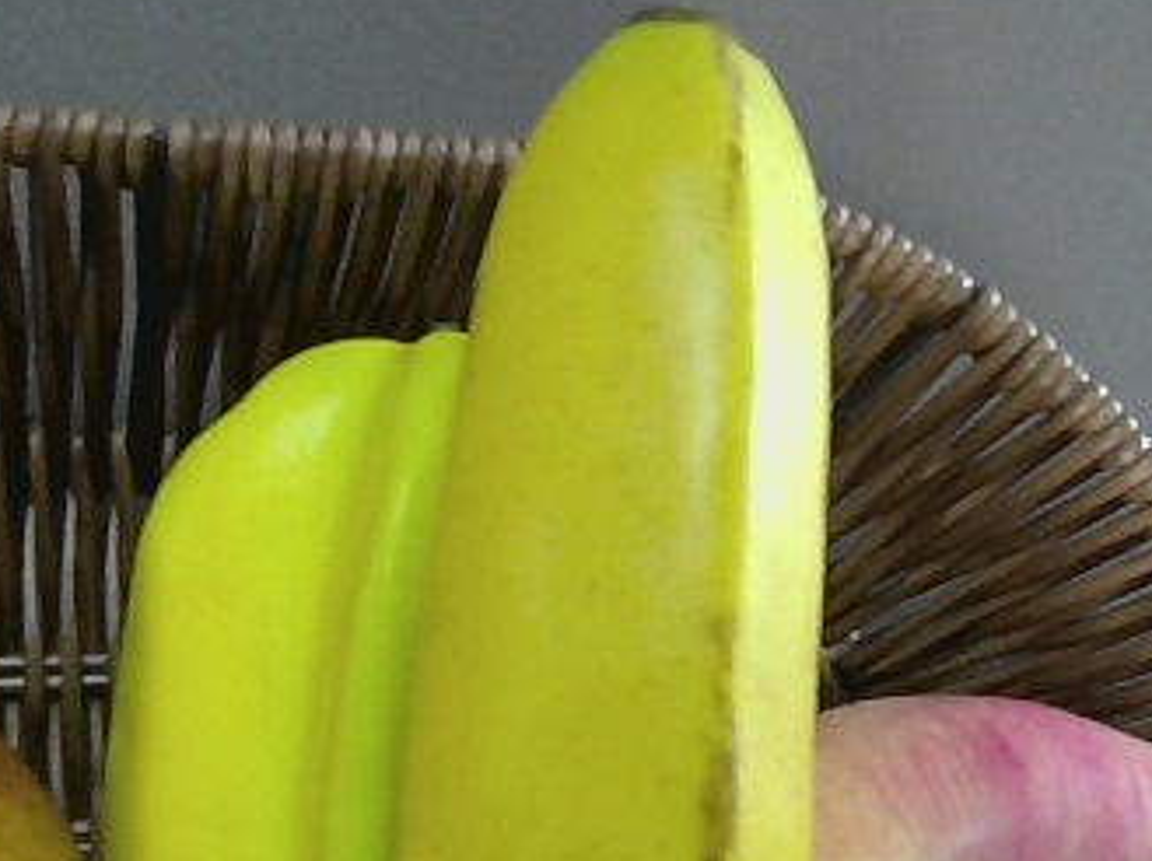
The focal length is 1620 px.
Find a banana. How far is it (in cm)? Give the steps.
Location: (604, 813)
Opposite edges: (409, 709), (808, 716)
Size in pixels = sqrt((808 - 409)^2 + (716 - 709)^2) = 399 px
Physical size: about 3.8 cm
Distance = focal length * physical size / size in pixels = 1620 * 3.8 / 399 = 15.4 cm
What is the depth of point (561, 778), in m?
0.145
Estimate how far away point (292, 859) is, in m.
0.169
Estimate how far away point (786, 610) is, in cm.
15.1
